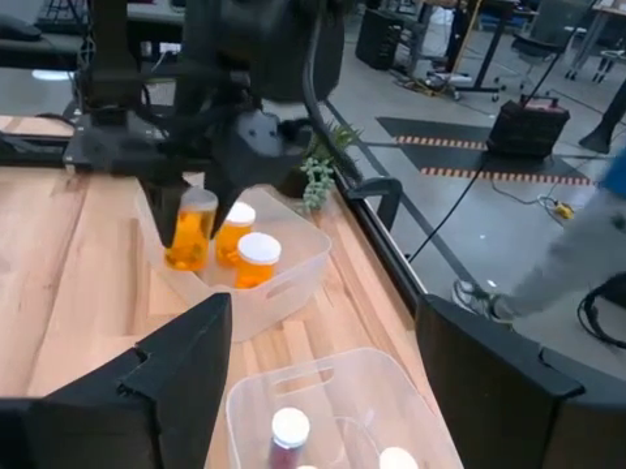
Q1. How much should the end effector move right or left, up or down, and forward or back to get to the round white cap seen at (290, 422) in m? Use signs: + is right and up and forward.
A1. (-0.010, -0.171, +0.136)

Q2. How far does the orange medicine bottle seen at (238, 223) sit from the gripper fingertips in m?
A2. 0.375

